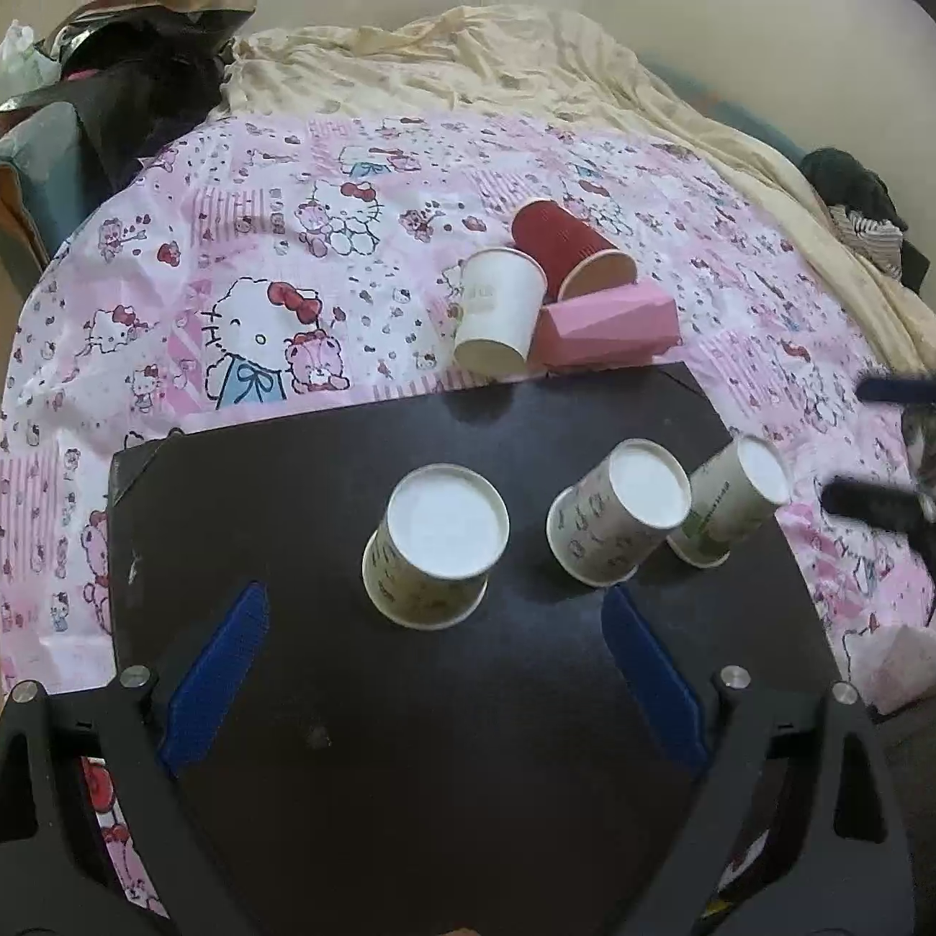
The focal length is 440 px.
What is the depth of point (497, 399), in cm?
32.1
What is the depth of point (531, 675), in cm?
22.3
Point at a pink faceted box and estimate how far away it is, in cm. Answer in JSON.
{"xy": [624, 323], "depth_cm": 32.3}
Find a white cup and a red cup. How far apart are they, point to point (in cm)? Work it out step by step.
White cup: pixel (504, 284), depth ≈ 30.0 cm
Red cup: pixel (576, 258), depth ≈ 33.5 cm
Offset in the image plane ≈ 8.3 cm
Depth offset = 33.5 - 30.0 = 3.5 cm
Straight-line distance = sqrt(offset in the image plane^2 + depth offset^2) = sqrt(8.3^2 + 3.5^2) = 9.0 cm
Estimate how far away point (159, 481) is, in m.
0.248
